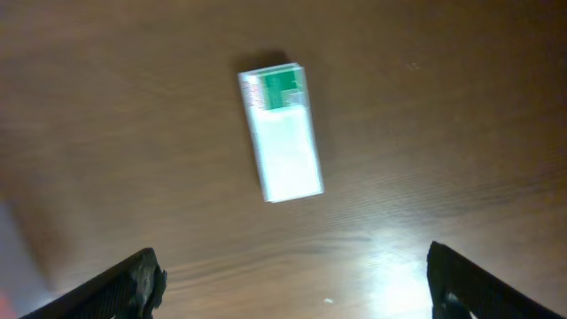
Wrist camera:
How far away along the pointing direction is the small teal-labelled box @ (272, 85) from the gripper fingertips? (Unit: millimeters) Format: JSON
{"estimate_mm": 188}
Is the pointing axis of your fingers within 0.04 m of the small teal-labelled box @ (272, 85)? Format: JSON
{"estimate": true}
